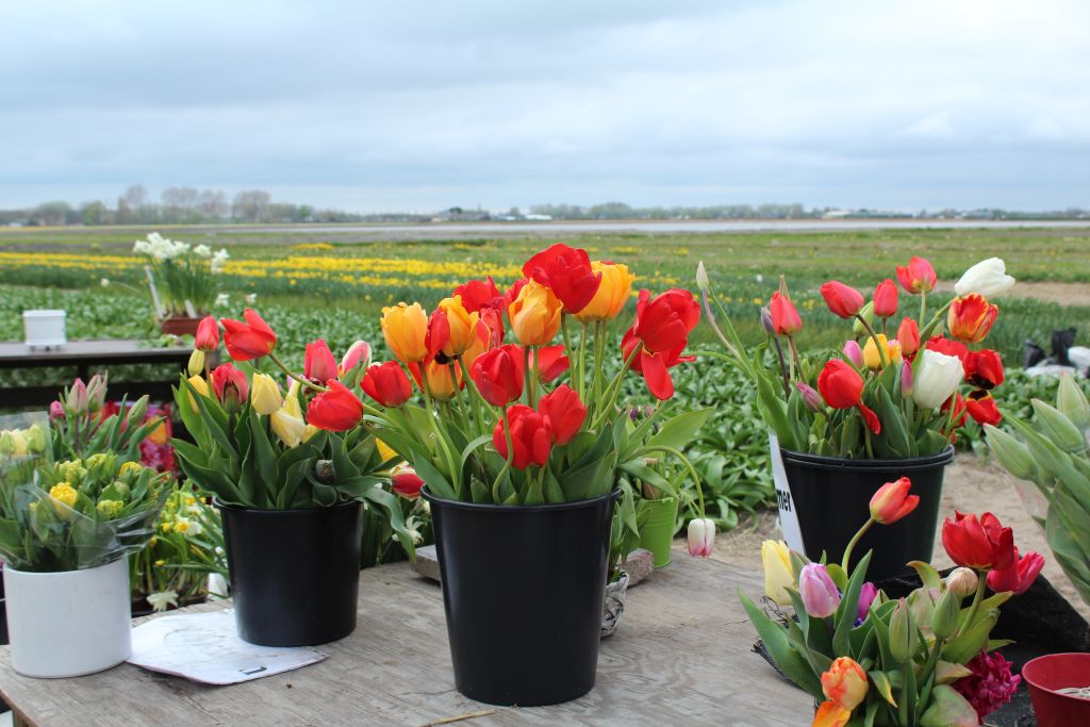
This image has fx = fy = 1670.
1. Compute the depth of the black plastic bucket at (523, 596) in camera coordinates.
approx. 194.8 cm
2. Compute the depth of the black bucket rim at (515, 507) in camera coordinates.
approx. 190.9 cm
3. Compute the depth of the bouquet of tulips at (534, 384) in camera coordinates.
approx. 195.9 cm
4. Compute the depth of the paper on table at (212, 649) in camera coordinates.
approx. 218.1 cm
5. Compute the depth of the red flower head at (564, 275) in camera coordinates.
approx. 189.4 cm
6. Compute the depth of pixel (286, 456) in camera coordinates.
approx. 214.8 cm
